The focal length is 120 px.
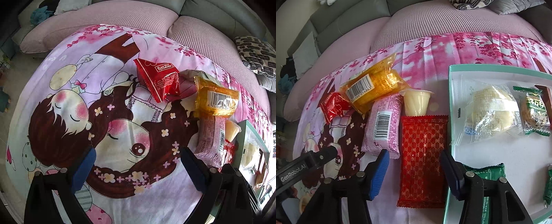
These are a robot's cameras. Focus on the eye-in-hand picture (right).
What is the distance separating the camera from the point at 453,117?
0.123 m

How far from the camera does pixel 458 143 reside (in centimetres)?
11.3

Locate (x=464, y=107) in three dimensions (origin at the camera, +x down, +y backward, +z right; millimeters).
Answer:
(-6, -123, 56)

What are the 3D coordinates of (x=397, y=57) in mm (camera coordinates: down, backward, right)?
(-125, -248, -38)

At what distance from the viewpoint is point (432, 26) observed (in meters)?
0.285

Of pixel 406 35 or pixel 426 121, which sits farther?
pixel 406 35

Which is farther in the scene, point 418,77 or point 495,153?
point 418,77

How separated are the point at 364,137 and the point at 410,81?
0.121m

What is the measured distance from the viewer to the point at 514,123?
0.304ft

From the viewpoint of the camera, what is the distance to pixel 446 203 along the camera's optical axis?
95mm

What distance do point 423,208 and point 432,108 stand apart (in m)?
0.140

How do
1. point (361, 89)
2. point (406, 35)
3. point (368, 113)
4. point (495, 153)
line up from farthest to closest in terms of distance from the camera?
1. point (406, 35)
2. point (368, 113)
3. point (361, 89)
4. point (495, 153)

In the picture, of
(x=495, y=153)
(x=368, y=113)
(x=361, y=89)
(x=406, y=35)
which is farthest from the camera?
(x=406, y=35)

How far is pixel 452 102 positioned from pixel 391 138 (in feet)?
0.280

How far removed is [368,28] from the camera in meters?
0.517

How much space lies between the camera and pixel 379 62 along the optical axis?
15.3cm

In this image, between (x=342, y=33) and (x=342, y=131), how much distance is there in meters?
0.922

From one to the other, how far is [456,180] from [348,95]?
0.173 meters

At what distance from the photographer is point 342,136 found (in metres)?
0.200

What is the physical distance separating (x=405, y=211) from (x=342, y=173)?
5.25 inches

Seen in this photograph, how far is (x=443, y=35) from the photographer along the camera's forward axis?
0.819ft

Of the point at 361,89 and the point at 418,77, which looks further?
the point at 418,77

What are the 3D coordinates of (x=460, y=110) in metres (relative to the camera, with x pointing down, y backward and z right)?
(-0.002, -0.124, 0.052)
